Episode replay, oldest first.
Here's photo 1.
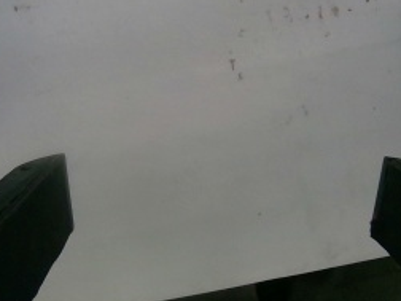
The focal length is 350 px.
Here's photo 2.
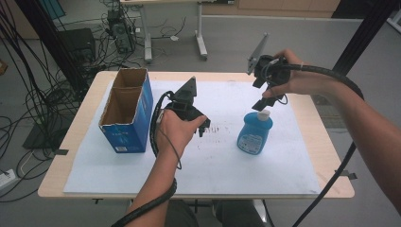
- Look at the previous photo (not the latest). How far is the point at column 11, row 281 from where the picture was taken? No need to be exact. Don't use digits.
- three inches
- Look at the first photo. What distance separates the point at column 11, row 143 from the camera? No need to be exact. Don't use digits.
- nine inches
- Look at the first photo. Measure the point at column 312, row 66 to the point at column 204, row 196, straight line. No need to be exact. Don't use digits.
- five inches
